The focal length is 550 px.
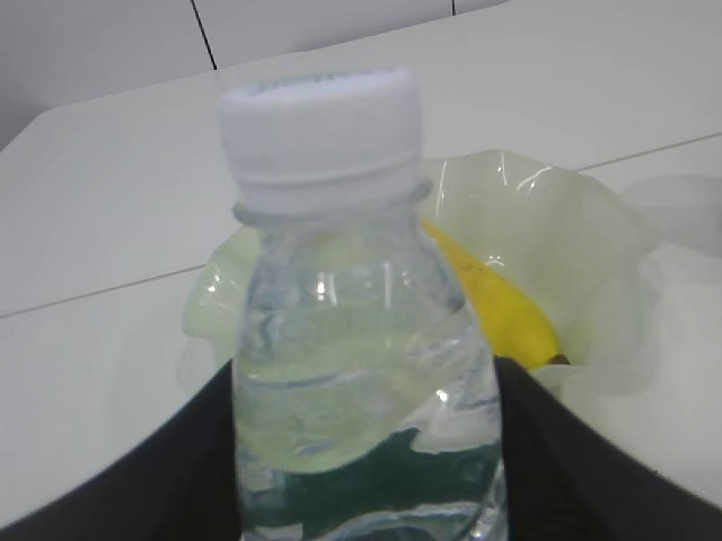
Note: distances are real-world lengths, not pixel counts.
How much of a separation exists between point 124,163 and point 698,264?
54.3 cm

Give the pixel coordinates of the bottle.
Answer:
[362, 339]

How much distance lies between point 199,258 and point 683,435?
32.0 centimetres

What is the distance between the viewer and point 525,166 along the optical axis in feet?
1.071

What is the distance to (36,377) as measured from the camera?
0.340 metres

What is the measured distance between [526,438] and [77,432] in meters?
0.277

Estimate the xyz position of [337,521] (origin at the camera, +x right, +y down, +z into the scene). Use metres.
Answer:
(-0.004, 0.040, 0.083)

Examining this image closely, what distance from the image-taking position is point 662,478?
0.242 feet

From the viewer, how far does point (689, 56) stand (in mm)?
542

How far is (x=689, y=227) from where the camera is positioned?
0.331 metres

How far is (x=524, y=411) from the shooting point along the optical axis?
0.094 meters

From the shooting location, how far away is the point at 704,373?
0.805ft

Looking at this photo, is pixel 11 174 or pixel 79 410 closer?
pixel 79 410

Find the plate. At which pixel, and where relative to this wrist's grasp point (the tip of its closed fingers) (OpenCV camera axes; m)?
[586, 224], offset (0.112, -0.046, 0.165)

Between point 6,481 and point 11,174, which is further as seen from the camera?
point 11,174

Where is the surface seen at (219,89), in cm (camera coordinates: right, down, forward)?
(-19.8, -22.6, 77.3)

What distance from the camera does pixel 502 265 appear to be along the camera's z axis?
32.3 centimetres

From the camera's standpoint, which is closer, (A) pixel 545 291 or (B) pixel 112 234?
(A) pixel 545 291

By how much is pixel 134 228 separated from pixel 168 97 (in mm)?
383
